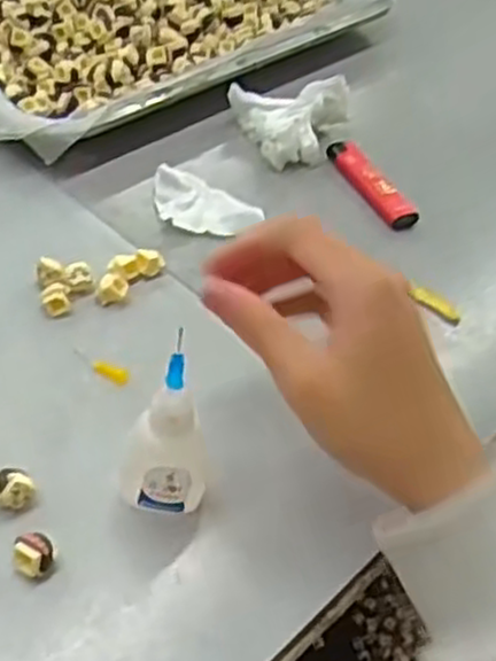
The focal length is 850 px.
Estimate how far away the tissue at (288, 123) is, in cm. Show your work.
Edge pixels: (227, 96), (349, 96)
Physical span ≈ 8.0 cm
Span in the image = 349 − 227 = 122 px
Depth = focal length × physical span / span in the image = 850 × 8.0 / 122 = 55.7 cm
